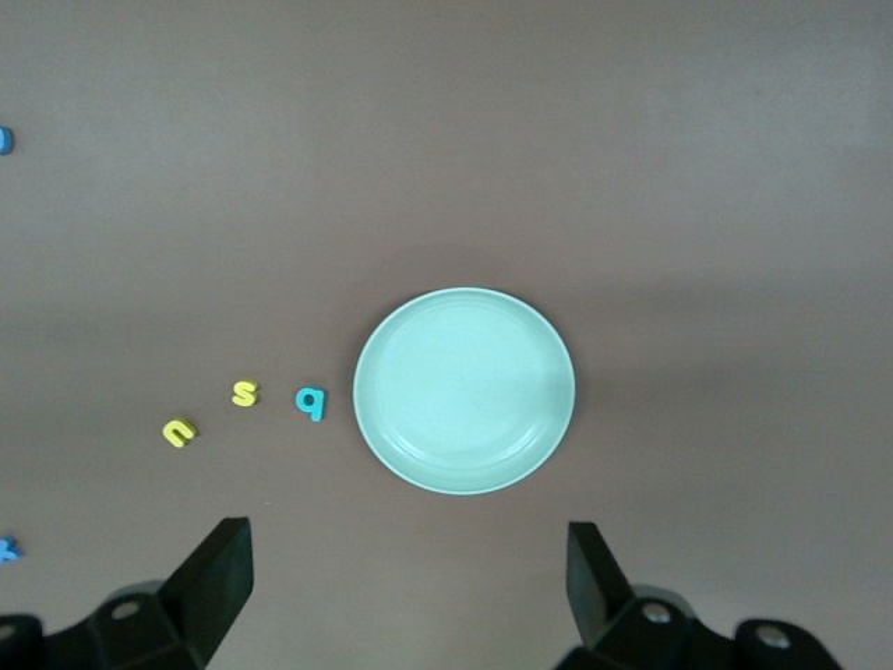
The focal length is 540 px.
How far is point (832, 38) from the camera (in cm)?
43.8
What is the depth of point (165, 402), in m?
0.51
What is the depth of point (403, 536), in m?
0.55
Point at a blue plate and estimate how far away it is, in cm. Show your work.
Location: (463, 380)
Opposite edges: (353, 390), (574, 390)
Size in pixels = 574 - 353 = 221 px
Real size ≈ 19.8 cm
Distance = focal length × real size / size in pixels = 540 × 19.8 / 221 = 48.4 cm
